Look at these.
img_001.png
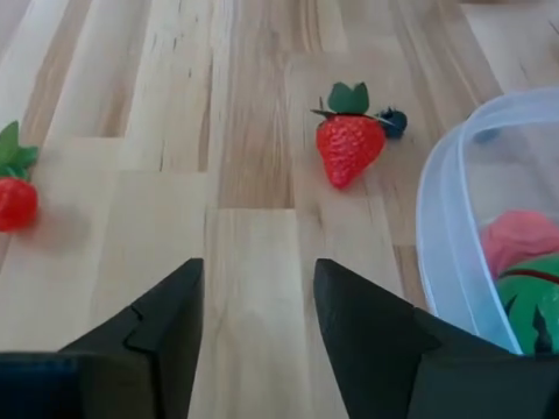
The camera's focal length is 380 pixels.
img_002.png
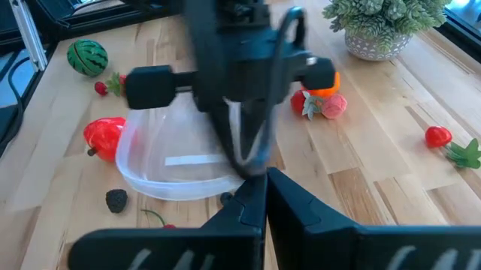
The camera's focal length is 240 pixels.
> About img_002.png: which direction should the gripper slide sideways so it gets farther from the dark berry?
right
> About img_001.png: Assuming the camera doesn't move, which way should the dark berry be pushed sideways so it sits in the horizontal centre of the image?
left
